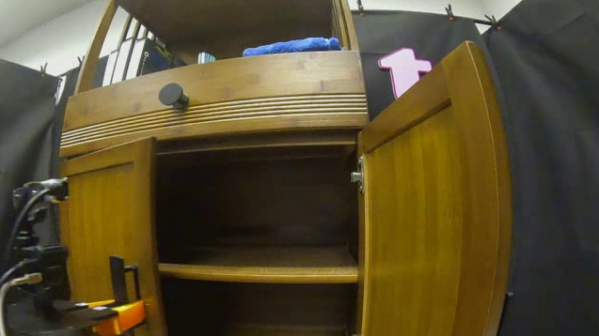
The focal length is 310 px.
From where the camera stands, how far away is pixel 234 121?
46.0 centimetres

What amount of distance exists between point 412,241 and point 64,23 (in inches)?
97.67

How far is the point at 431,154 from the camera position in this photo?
0.731 feet

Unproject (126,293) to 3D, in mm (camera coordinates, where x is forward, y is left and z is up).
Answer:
(355, 255, -201)

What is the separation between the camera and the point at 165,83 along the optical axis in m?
0.487

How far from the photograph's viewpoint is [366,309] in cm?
38.4

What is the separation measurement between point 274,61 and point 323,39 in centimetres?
11.9

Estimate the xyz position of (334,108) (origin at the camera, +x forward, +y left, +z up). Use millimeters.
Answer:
(456, -54, 105)

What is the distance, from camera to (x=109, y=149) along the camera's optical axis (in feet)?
1.387

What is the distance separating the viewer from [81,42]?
1357 mm

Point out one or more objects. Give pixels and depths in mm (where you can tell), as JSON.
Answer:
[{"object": "blue cloth", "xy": [289, 46], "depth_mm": 522}, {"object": "round knob", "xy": [173, 95], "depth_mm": 438}, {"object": "wooden shelf", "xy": [260, 270]}]

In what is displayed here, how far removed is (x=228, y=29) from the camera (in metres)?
0.914

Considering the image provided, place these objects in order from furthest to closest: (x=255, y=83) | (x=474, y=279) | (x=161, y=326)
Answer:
(x=255, y=83)
(x=161, y=326)
(x=474, y=279)

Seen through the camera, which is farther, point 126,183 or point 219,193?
point 219,193

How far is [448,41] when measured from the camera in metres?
1.088

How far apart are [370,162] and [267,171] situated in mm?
576

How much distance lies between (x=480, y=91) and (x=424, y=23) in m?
1.278

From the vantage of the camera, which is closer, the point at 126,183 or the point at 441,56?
the point at 126,183
